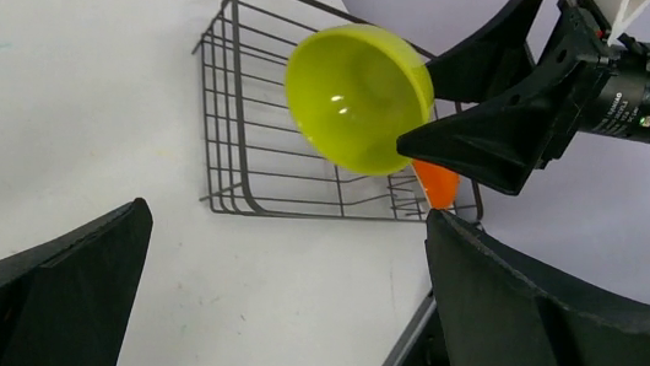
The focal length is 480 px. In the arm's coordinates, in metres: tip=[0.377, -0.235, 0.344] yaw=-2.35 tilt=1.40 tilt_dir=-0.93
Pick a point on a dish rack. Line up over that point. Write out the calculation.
Dish rack: pixel (265, 171)
Where the gripper would land: (28, 319)
Offset right in the picture ≈ 0.214 m
Offset up in the picture ≈ 0.193 m
Picture right, in the arm's axes = (cos(yaw), sin(yaw)) = (cos(-2.35), sin(-2.35)) = (-0.703, -0.711)
Picture up, in the arm's axes = (-sin(yaw), cos(yaw)) = (0.711, -0.703)
Move = offset right × picture right + offset up × picture up = 0.214 × (-0.703, -0.711) + 0.193 × (0.711, -0.703) = (-0.013, -0.288) m
New position = tip + move = (0.377, -0.235) + (-0.013, -0.288) = (0.364, -0.523) m
Distance to move = √((-0.013)² + (-0.288)²) = 0.288 m
Lined up to begin with (within 0.02 m)? 0.288 ≥ 0.02, so no
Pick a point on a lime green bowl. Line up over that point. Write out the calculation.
Lime green bowl: pixel (358, 82)
Where the gripper would land: (28, 319)
Offset right in the picture ≈ 0.130 m
Offset up in the picture ≈ 0.158 m
Picture right, in the arm's axes = (cos(yaw), sin(yaw)) = (cos(-2.35), sin(-2.35)) = (-0.703, -0.711)
Picture up, in the arm's axes = (-sin(yaw), cos(yaw)) = (0.711, -0.703)
Move = offset right × picture right + offset up × picture up = 0.130 × (-0.703, -0.711) + 0.158 × (0.711, -0.703) = (0.021, -0.204) m
New position = tip + move = (0.377, -0.235) + (0.021, -0.204) = (0.398, -0.439) m
Distance to move = √(0.021² + (-0.204)²) = 0.205 m
Lined up to begin with (within 0.02 m)? 0.205 ≥ 0.02, so no
